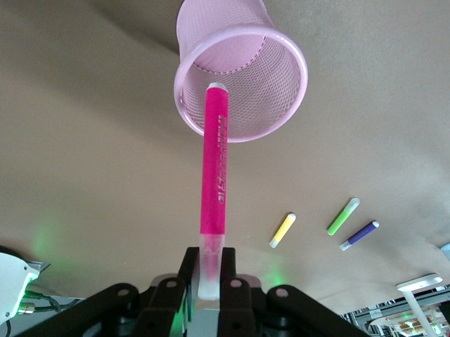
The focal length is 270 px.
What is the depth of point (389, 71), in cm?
30.1
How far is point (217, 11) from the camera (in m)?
0.171
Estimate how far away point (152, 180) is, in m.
0.391
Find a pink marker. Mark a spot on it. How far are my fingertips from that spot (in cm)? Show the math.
Where the fingertips would meet: at (209, 274), depth ≈ 16.4 cm
Pink marker: at (214, 143), depth ≈ 16.3 cm
Ahead = object depth − fingertip depth = 16.3 − 16.4 = -0.1 cm
Right of the fingertips ≈ 0.3 cm
Down from the fingertips ≈ -7.9 cm
Straight-line distance = √(ahead² + right² + down²) = √((-0.1)² + 0.3² + (-7.9)²) = 7.9 cm
